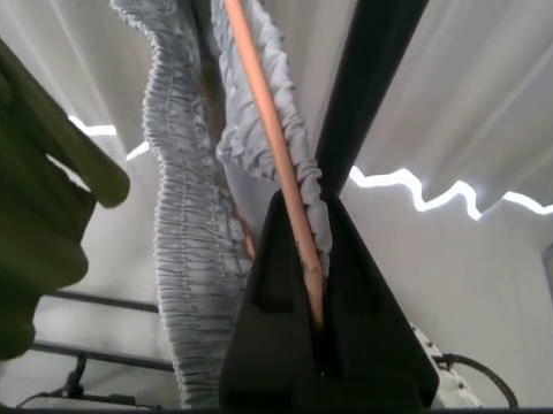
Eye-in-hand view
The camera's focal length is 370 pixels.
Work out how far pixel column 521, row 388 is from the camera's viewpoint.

103.8 cm

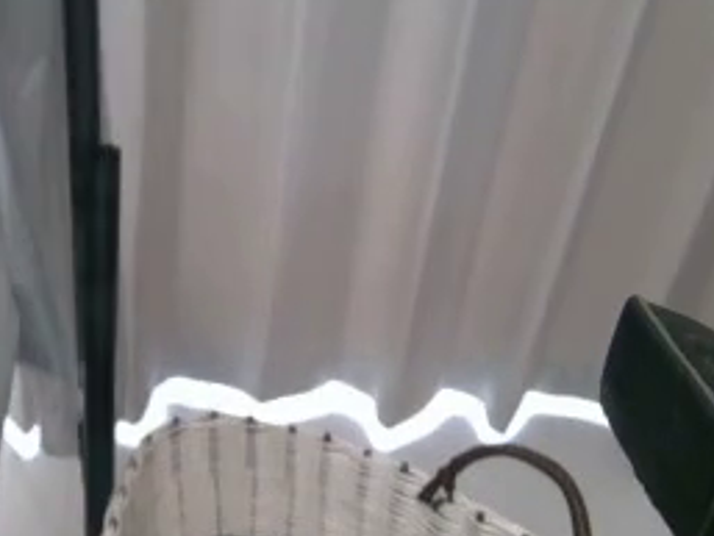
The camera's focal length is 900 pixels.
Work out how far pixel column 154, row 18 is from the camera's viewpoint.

112.7 cm

